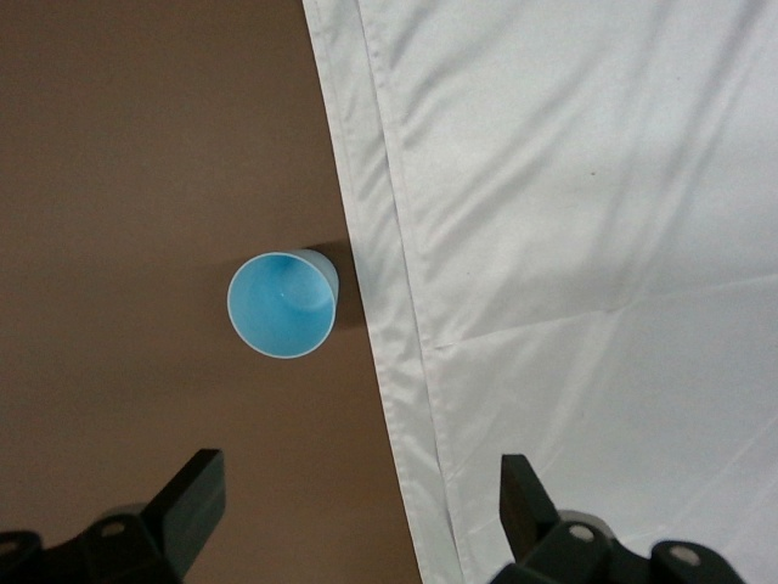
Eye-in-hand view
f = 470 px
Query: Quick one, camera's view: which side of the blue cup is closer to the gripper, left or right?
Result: right
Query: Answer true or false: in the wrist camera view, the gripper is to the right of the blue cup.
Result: true
